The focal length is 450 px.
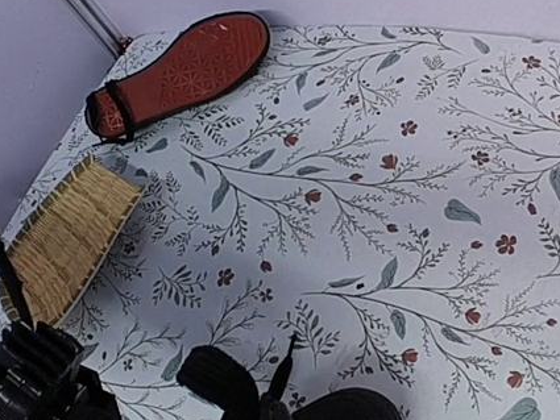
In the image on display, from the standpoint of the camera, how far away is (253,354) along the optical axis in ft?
1.13

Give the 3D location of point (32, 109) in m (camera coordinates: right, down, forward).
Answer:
(-0.401, -0.161, 0.640)

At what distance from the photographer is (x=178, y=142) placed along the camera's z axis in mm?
506

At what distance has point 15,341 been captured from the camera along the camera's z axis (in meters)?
0.12

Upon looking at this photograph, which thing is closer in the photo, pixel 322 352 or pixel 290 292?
pixel 322 352

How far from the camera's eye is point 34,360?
4.72 inches

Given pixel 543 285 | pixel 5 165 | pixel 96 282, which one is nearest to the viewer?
pixel 543 285

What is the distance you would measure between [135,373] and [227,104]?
30.9 centimetres

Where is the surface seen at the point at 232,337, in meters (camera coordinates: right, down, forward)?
(-0.038, 0.105, 0.359)

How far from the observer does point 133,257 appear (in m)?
0.45

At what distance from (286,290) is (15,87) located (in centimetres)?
54.9

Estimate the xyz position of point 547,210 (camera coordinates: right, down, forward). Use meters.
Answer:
(0.207, 0.002, 0.307)

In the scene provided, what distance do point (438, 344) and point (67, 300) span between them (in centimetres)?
35.2

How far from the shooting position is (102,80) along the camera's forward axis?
0.74m

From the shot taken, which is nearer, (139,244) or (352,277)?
(352,277)

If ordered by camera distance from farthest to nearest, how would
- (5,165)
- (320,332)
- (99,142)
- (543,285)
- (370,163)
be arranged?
(5,165), (99,142), (370,163), (320,332), (543,285)

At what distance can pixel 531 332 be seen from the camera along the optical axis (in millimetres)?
272

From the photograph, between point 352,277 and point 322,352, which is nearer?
point 322,352

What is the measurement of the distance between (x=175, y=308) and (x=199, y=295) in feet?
0.09

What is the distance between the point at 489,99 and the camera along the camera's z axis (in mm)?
375

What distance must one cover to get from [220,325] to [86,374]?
17.3 centimetres

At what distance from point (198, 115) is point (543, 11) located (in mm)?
399

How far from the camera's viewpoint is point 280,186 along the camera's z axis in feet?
1.37
